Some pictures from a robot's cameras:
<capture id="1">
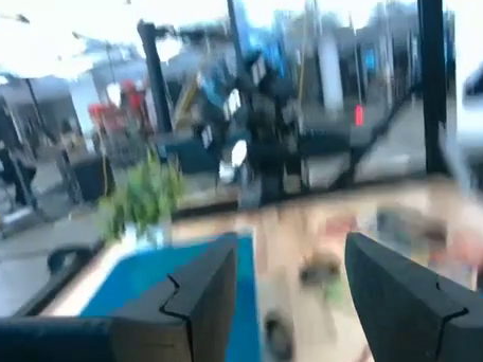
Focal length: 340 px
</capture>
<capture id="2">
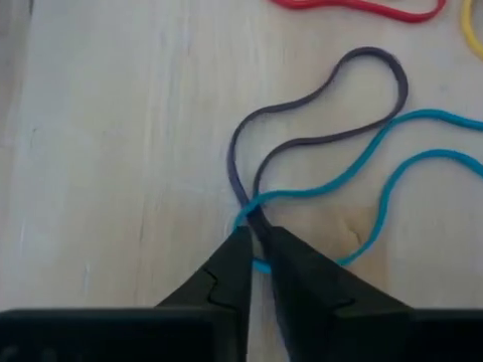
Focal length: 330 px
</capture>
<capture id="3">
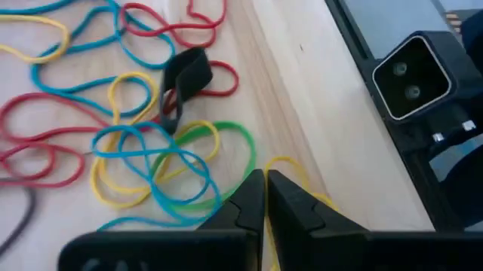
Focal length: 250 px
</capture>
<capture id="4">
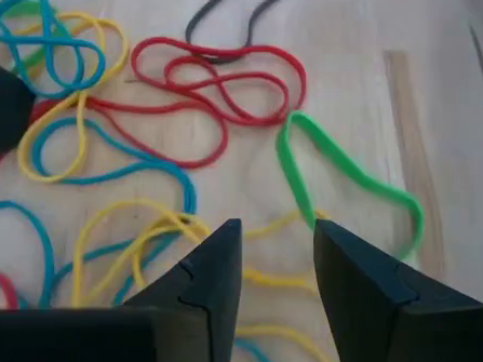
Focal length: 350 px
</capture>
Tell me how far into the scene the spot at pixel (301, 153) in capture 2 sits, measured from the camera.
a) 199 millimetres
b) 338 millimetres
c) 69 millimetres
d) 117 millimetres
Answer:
d)
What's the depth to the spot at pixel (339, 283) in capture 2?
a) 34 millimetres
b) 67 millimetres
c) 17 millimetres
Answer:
b)
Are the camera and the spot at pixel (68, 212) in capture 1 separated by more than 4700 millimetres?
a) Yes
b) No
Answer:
b)
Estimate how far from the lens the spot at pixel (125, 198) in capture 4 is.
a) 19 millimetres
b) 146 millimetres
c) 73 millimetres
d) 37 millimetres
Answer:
b)
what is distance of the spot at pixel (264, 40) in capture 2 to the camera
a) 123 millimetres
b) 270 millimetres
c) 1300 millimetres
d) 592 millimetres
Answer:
a)
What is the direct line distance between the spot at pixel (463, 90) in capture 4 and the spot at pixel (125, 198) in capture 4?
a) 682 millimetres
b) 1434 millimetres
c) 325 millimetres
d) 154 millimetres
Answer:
d)
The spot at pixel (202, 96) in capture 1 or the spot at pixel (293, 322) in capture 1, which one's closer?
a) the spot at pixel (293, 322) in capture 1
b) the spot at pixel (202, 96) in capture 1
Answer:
a)
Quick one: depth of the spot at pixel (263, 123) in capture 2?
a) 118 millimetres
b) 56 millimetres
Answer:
a)
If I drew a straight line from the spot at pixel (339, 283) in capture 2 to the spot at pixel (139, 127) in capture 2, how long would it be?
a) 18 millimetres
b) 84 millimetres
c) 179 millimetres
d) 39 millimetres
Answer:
b)
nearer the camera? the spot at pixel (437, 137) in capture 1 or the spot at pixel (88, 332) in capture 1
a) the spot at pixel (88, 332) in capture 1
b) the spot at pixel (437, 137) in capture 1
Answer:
a)
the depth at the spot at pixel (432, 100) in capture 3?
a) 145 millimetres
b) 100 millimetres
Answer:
a)
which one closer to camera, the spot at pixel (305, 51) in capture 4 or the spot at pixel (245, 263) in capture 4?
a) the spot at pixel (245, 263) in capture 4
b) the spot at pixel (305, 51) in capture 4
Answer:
a)
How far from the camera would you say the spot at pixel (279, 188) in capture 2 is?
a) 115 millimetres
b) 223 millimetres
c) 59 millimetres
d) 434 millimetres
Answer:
a)
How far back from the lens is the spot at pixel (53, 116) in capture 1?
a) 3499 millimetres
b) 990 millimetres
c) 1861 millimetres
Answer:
a)
